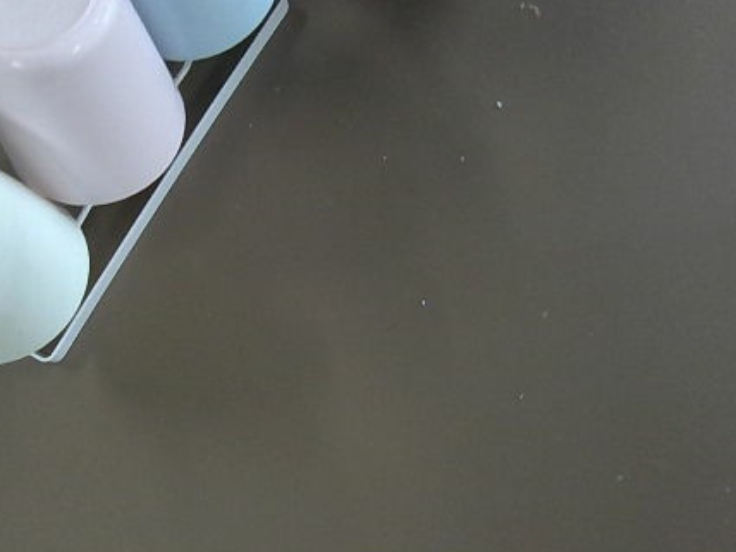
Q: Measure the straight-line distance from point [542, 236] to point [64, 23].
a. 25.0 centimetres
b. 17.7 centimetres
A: a
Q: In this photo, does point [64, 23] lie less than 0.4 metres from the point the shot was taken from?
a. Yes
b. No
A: a
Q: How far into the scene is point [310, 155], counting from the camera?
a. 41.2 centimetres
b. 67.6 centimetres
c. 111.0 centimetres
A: a
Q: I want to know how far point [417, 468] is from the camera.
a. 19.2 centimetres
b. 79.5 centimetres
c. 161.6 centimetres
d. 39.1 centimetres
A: d
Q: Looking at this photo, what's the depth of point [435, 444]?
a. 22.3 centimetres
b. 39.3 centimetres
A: b
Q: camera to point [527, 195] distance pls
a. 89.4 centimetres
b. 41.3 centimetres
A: b
